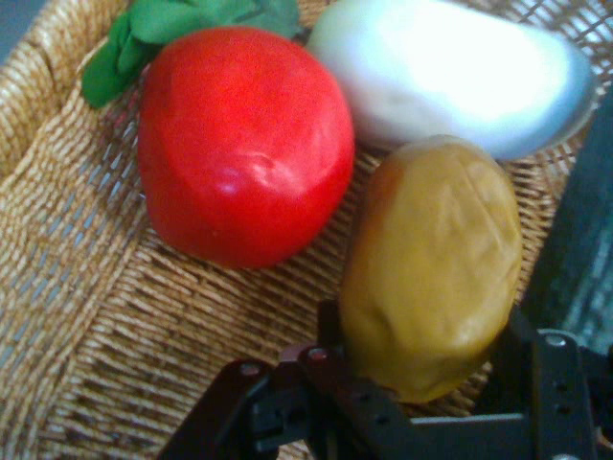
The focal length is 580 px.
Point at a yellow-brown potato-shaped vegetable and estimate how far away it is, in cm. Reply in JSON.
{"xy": [430, 267], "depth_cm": 14.6}
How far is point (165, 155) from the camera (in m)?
0.165
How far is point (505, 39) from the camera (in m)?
0.210
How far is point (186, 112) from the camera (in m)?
0.163
